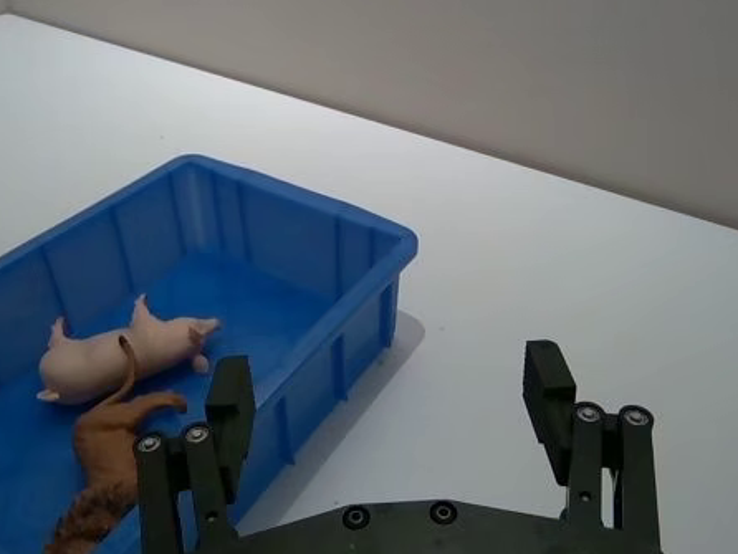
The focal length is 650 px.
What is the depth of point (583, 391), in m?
0.362
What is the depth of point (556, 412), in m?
0.155
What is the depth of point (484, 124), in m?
0.575
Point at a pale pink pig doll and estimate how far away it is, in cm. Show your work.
Location: (80, 369)
Endpoints: (40, 367), (219, 321)
Size in pixels = √((219 − 40)² + (367 − 321)²) = 185 px
Real size ≈ 9.4 cm
Depth = focal length × real size / size in pixels = 650 × 9.4 / 185 = 33.0 cm
